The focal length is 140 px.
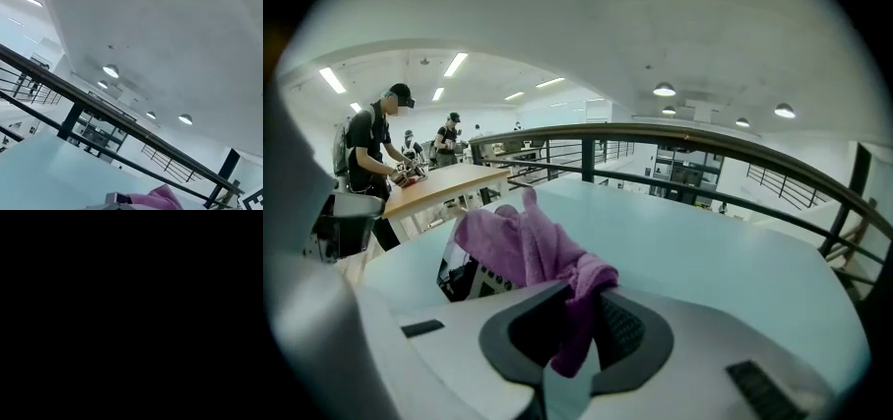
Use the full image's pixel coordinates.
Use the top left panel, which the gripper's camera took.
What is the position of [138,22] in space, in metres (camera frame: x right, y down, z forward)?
(0.169, -1.935, 3.249)

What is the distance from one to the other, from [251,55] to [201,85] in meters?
1.56

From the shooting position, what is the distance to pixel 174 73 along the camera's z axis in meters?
4.10

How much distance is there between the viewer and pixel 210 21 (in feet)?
7.90

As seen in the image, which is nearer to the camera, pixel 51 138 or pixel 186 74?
pixel 51 138

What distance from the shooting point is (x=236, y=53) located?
253.9 cm

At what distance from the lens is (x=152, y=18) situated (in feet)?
9.84

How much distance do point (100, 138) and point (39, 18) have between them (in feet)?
18.89

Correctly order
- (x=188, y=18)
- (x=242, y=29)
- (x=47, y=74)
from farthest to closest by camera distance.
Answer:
(x=188, y=18), (x=242, y=29), (x=47, y=74)

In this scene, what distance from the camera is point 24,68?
67.8 centimetres

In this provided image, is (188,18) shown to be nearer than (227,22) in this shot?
No

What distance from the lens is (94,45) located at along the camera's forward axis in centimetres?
463.5

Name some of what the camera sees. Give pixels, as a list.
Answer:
- cloth (160, 198)

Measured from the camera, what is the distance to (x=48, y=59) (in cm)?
456.1

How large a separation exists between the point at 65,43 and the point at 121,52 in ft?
5.46

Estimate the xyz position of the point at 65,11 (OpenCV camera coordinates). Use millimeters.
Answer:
(-1304, -1977, 2629)

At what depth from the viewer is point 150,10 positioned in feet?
9.29

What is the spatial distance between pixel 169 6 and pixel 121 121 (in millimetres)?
2793
